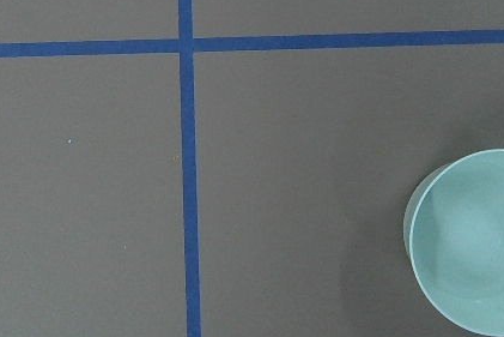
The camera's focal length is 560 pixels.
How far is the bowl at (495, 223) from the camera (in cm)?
36.4
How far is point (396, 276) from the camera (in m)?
0.403
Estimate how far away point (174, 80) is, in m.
0.405
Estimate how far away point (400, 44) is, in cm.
40.4
